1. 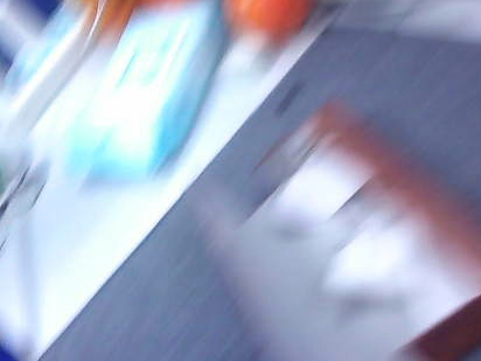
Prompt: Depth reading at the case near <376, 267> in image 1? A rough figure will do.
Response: Roughly 26cm.

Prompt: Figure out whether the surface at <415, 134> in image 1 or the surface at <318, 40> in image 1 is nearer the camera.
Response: The surface at <415, 134> in image 1 is nearer the lens.

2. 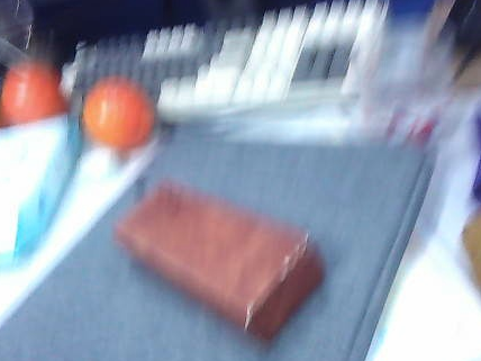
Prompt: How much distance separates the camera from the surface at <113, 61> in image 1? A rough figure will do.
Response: The depth is 56cm.

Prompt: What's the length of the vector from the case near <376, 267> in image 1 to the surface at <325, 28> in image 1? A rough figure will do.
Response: Somewhere around 24cm.

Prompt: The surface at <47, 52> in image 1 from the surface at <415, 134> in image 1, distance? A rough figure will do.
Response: About 54cm apart.

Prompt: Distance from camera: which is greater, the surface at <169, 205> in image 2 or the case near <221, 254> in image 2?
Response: The more distant is the surface at <169, 205> in image 2.

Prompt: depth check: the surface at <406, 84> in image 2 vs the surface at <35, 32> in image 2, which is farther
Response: The surface at <35, 32> in image 2 is the more distant one.

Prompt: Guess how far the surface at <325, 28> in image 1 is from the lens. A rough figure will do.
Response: Maybe 43cm.

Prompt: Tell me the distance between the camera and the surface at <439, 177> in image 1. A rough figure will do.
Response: 29cm.

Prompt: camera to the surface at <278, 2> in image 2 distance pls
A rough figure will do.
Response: The surface at <278, 2> in image 2 sits about 67cm away.

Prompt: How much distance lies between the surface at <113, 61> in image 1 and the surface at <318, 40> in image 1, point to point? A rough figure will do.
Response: 24cm

